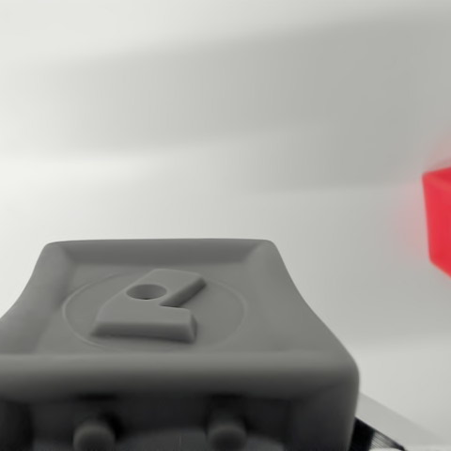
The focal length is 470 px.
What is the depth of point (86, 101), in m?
0.254
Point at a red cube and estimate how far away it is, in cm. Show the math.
Location: (441, 183)
Edges: (440, 169), (440, 268)
Size in the image = 268 - 169 = 99 px
Actual size ~ 5.4 cm
Depth = focal length * actual size / size in the image = 470 * 5.4 / 99 = 25.6 cm
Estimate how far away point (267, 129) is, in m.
0.257
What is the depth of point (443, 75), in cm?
24.8
